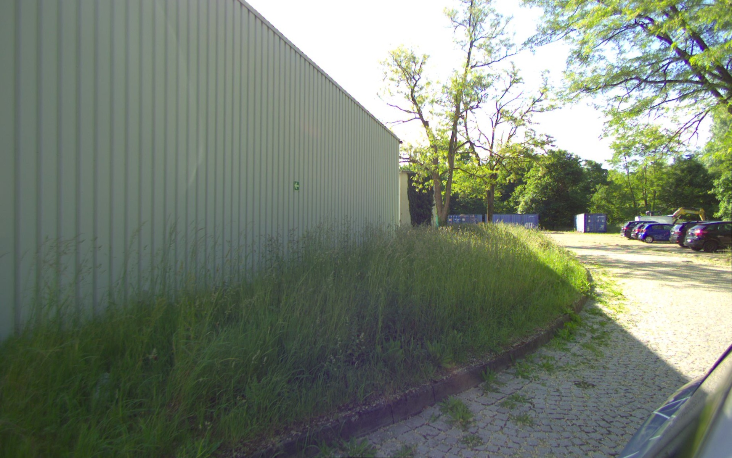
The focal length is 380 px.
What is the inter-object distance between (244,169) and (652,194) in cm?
6817

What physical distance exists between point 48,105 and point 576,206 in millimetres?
73678

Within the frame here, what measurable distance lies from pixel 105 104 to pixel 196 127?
137 cm

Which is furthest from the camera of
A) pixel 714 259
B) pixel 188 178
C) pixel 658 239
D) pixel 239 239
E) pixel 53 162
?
pixel 658 239

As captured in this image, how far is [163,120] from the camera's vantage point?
17.3 ft

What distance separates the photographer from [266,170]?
7297 mm

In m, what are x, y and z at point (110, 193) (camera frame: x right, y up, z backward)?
(-3.07, 0.37, -4.63)

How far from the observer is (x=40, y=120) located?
3992 mm

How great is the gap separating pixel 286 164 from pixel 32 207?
177 inches

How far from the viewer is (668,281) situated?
10019mm

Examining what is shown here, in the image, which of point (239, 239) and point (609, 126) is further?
point (609, 126)

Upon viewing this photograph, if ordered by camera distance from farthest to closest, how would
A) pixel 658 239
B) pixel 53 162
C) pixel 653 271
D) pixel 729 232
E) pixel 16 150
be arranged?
pixel 658 239
pixel 729 232
pixel 653 271
pixel 53 162
pixel 16 150

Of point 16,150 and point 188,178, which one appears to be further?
point 188,178

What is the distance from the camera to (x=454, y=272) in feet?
15.9

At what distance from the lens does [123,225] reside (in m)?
4.70

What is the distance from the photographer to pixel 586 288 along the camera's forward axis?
8.32 m

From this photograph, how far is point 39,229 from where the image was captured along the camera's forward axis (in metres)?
3.98

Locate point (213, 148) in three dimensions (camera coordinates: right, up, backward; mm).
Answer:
(-2376, 1177, -6082)

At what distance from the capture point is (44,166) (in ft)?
13.1

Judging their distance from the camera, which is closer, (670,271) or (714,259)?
(670,271)

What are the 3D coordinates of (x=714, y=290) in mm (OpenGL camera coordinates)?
(7929, -1416, -8495)

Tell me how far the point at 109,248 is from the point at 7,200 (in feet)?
3.40

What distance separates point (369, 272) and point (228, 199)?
3.11 m
